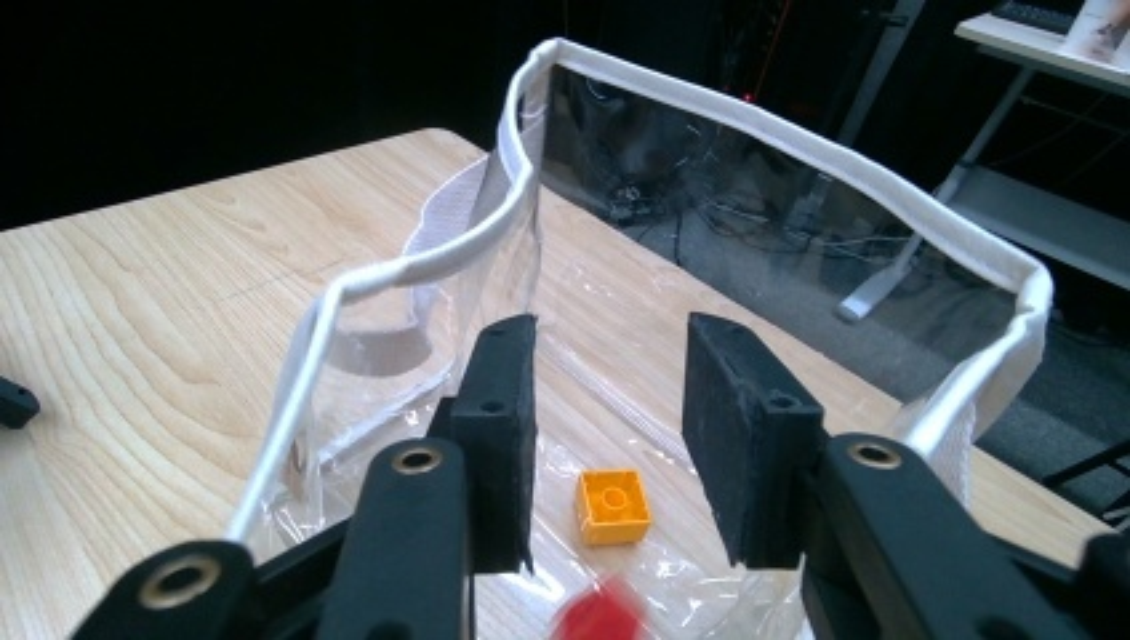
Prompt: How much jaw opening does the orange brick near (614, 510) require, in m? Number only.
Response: 0.036

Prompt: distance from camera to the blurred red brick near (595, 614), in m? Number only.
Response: 0.265

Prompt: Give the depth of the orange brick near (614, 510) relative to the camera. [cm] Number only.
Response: 28.8

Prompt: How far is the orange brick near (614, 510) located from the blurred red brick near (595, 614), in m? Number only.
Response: 0.048

